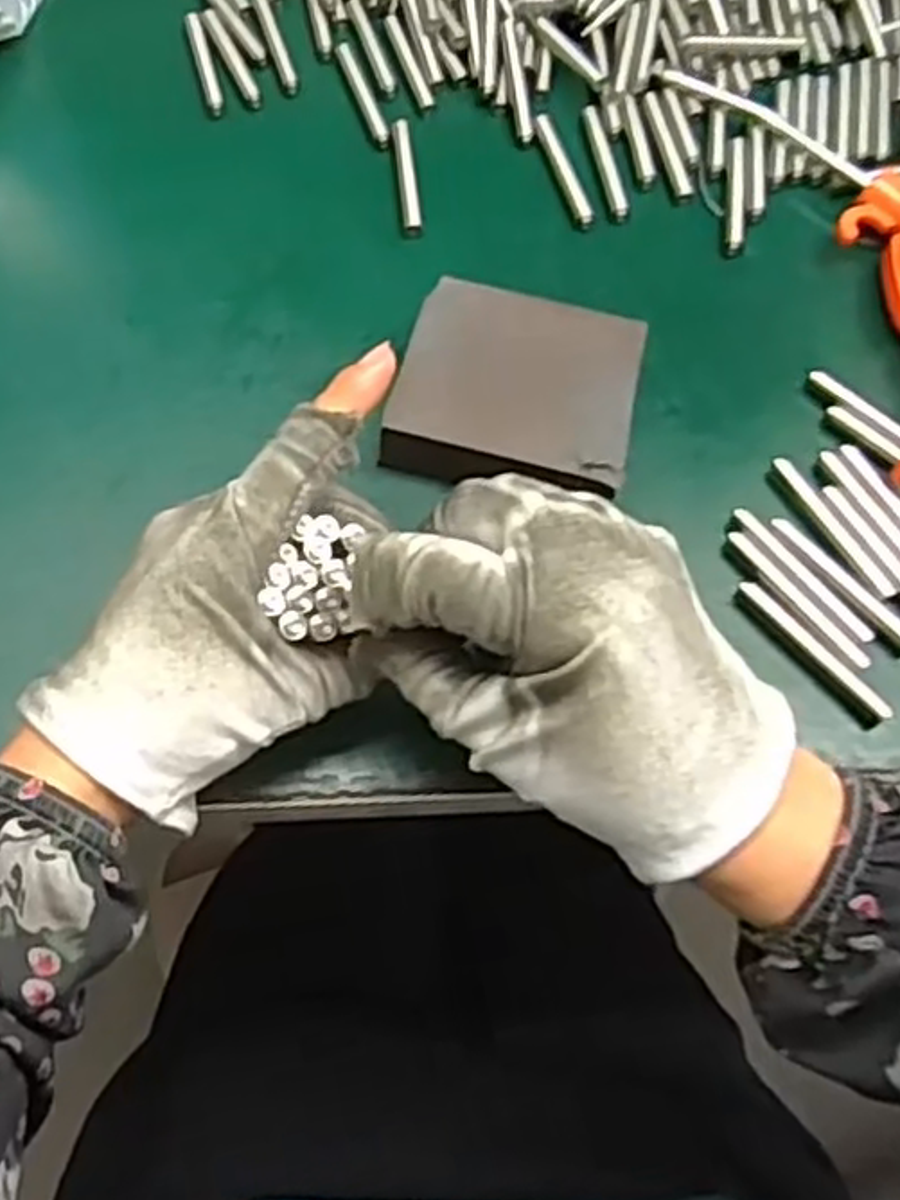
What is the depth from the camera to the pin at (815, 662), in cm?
36.2
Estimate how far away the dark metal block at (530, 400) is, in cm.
39.7
